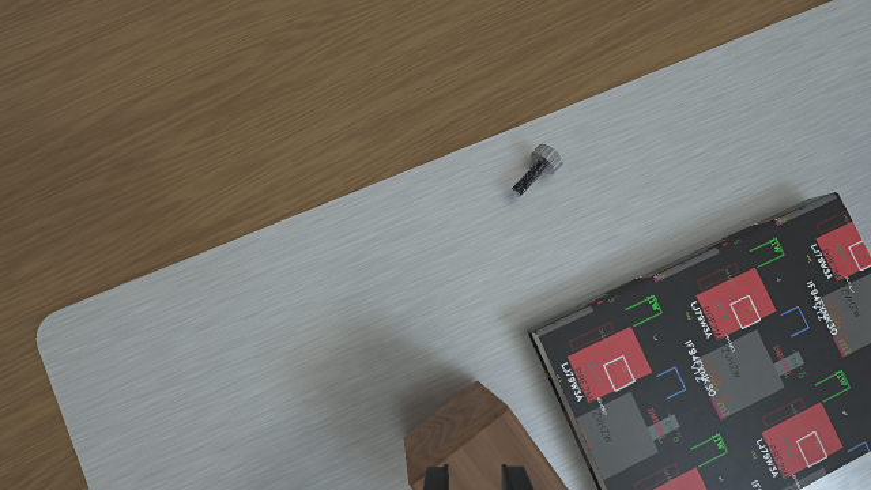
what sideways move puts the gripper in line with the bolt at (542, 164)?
From here, 5.2 cm to the right.
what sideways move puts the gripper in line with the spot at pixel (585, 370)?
From here, 7.3 cm to the right.
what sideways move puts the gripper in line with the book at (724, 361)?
From here, 15.7 cm to the right.
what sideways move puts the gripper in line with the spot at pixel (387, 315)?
From here, 4.3 cm to the left.
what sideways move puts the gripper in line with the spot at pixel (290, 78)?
From here, 10.6 cm to the left.
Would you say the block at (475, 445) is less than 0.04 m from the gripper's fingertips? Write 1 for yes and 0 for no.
0
